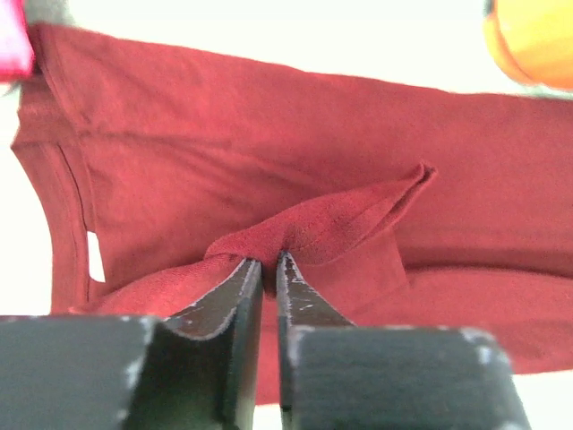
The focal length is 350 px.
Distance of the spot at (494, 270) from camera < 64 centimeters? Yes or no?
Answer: yes
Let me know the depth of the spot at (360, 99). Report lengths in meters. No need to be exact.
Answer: approx. 0.26 meters
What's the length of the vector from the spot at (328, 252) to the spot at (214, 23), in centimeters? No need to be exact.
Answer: approx. 18 centimeters
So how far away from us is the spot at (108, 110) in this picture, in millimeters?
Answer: approx. 235 millimeters
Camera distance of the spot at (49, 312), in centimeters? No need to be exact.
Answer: approx. 25 centimeters
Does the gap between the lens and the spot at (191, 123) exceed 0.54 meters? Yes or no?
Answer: no
